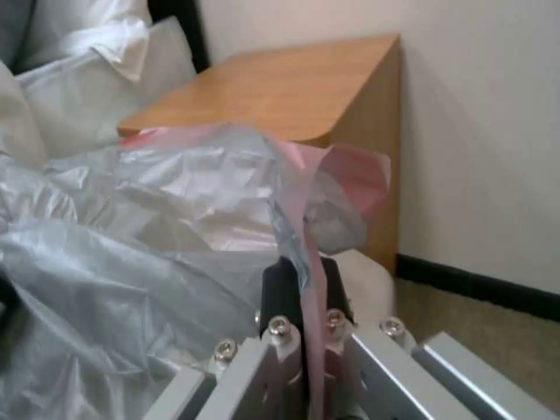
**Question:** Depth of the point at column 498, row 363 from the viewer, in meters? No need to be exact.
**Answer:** 0.54 meters

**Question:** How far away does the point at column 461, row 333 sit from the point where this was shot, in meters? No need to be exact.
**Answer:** 0.60 meters

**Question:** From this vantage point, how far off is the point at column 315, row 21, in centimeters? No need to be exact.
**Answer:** 57 centimeters

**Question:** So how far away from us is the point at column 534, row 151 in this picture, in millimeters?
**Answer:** 471 millimeters

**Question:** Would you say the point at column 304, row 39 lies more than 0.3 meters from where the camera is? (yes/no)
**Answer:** Yes

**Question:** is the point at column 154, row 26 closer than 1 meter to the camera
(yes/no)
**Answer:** Yes

